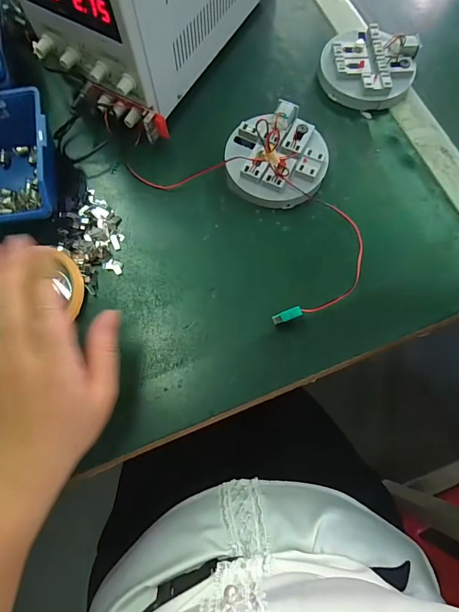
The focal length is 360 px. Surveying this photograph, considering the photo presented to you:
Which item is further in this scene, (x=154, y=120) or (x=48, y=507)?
(x=154, y=120)

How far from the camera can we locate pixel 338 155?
384mm

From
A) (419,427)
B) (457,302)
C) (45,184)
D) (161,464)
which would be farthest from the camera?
(419,427)

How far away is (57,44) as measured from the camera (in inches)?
13.64

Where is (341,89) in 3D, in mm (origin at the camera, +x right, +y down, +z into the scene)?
(123, -238, 398)

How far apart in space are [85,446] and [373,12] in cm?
57.8

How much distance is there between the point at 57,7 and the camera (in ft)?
1.00

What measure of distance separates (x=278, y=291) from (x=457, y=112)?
32.6cm

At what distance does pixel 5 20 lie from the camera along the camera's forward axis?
1.357 ft

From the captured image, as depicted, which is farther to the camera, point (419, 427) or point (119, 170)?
point (419, 427)

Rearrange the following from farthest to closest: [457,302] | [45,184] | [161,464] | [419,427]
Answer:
[419,427], [161,464], [457,302], [45,184]

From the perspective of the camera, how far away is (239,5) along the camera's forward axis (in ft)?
1.35

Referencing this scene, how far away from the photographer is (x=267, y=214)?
0.37 metres

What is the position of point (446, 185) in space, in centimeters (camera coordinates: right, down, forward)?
(22.4, -12.4, 37.4)

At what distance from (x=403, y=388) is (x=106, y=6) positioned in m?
1.14

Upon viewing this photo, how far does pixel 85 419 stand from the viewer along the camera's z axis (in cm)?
25.0

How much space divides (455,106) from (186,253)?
1.218 feet

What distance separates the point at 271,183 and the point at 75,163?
0.21 meters

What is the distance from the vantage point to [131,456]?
304mm

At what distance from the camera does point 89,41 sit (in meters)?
0.32

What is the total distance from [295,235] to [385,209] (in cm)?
10.0

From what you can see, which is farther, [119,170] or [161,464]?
[161,464]

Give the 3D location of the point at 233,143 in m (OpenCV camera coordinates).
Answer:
(0.004, -0.168, 0.374)
